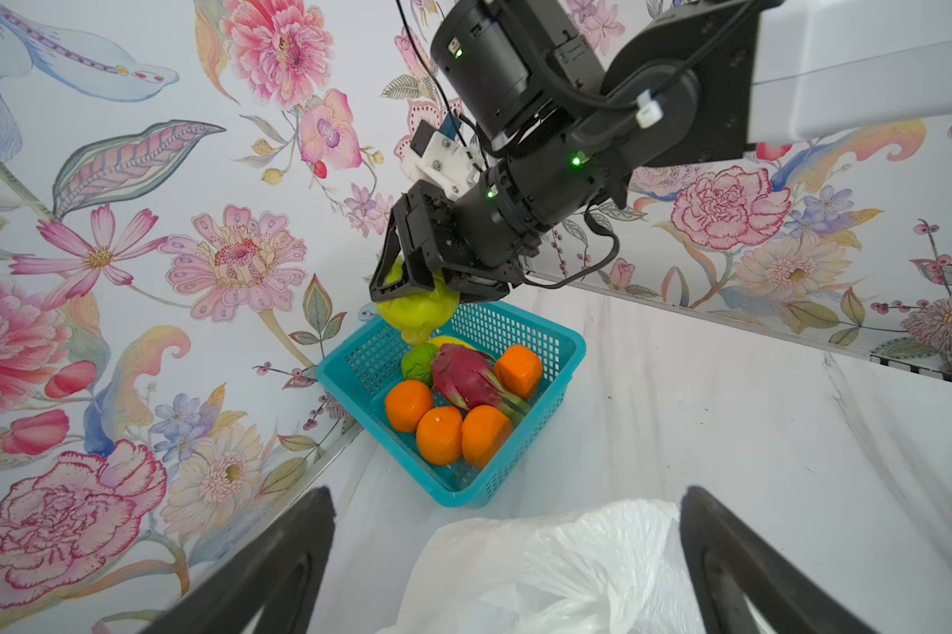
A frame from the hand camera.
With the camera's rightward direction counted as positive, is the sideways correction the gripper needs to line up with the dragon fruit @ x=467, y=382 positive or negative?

negative

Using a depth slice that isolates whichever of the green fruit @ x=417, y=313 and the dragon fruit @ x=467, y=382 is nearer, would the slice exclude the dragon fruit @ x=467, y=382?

yes

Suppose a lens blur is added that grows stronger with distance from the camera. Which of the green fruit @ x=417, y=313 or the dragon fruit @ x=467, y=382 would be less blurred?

the green fruit

